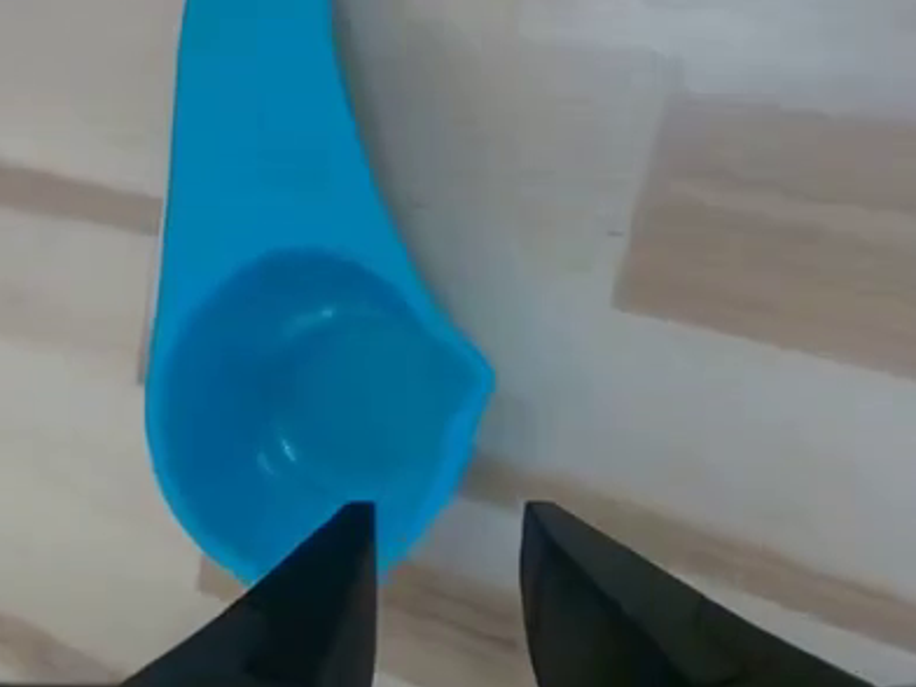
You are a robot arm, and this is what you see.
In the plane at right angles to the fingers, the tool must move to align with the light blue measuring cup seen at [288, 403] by 1.2 inches to the left and 0.1 inches up.
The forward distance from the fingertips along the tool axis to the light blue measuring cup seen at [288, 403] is 1.8 inches.
